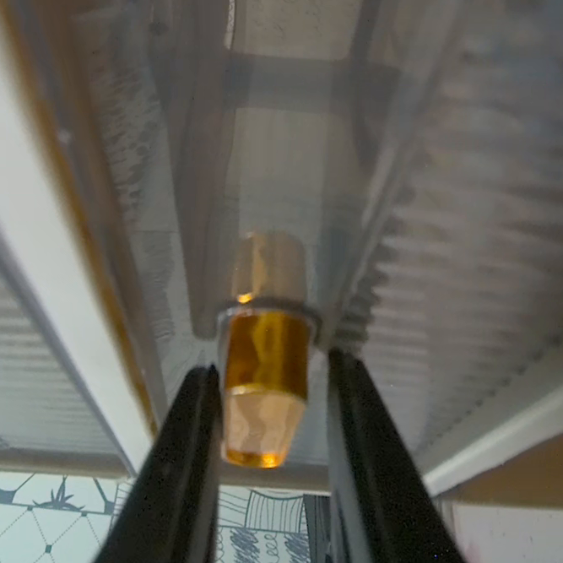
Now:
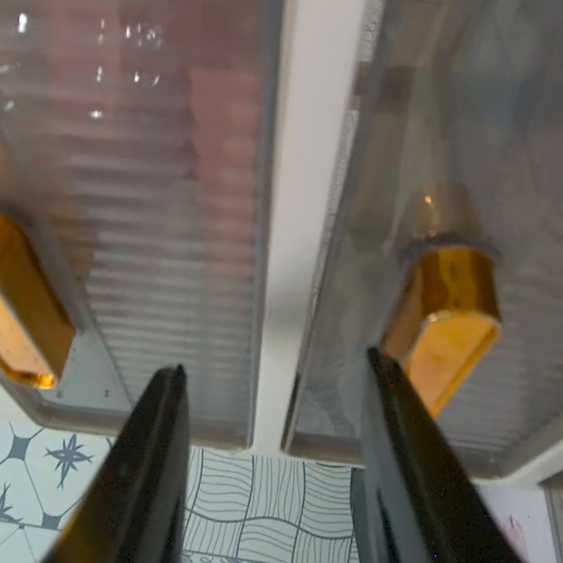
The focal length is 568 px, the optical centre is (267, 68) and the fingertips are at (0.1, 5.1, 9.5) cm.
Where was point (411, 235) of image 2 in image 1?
[229, 293]
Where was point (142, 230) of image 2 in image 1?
out of view
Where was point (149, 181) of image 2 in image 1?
out of view
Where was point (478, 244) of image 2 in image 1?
[293, 307]
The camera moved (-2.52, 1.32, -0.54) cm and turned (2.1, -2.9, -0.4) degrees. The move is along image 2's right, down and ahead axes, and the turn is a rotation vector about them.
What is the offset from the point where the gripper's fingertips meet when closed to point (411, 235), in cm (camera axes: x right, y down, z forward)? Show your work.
Same point in image 1: (229, 293)
Lens distortion: small
With the camera's turn undone = (229, 293) rotated by (-2.1, 2.9, 0.4) degrees = (256, 317)
Parallax in x = 256 - 411 = -155 px
Pixels from centre = 256 - 267 = -11 px
Depth = (focal length * move right - pixels from centre * move ahead) / parallax = (568 * (-2.52) - (-11) * (-0.54)) / (-155) = (-1431.36 - 5.94) / (-155) = -1437.3 / (-155) = 9.3 cm
Right of the camera: about 2.4 cm
Down from the camera: about 2.5 cm
From the fingertips = (right, down, depth) - fingertips = (2.4, 2.5, 9.3) - (0.1, 5.1, 9.5) = (2.3, -2.6, -0.2) cm
Between the fingers? no
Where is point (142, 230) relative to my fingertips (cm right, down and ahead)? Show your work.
Same point in image 1: out of view, so can't triangulate
Depth: about 8.9 cm
Right of the camera: about -2.0 cm
Down from the camera: about 2.3 cm
From the fingertips = (right, down, depth) - fingertips = (-2.0, 2.3, 8.9) - (0.1, 5.1, 9.5) = (-2.1, -2.8, -0.6) cm
Between the fingers? no
